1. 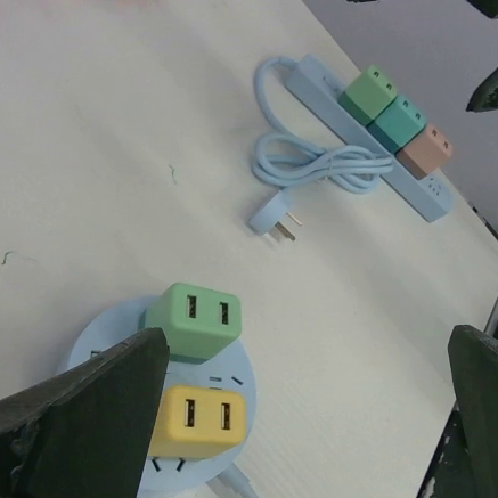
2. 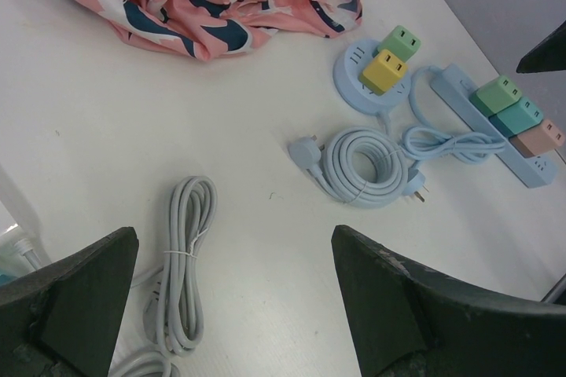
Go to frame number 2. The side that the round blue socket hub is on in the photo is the right.
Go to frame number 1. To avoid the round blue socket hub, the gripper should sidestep right.
